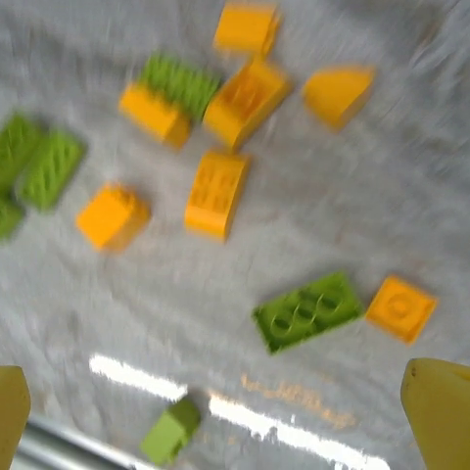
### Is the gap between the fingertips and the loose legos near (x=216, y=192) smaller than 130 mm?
nope

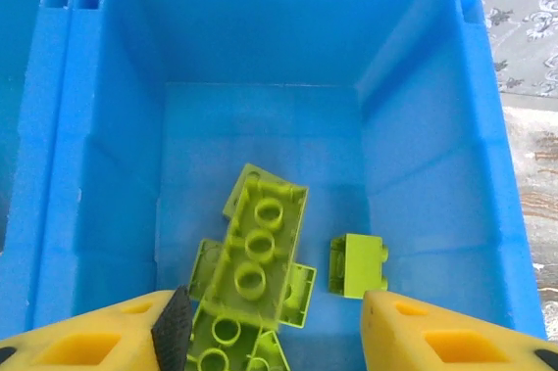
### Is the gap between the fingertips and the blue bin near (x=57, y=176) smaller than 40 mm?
nope

